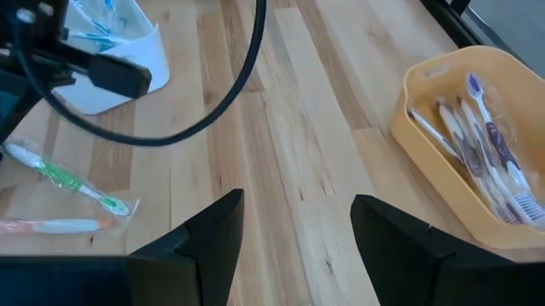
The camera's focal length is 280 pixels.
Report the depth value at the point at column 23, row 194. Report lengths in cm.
About 29.2 cm
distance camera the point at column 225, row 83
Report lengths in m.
About 0.382 m
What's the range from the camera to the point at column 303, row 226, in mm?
About 283 mm
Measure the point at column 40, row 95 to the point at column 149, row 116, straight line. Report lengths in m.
About 0.153 m
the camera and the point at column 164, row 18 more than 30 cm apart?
Yes
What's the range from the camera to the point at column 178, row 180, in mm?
About 305 mm
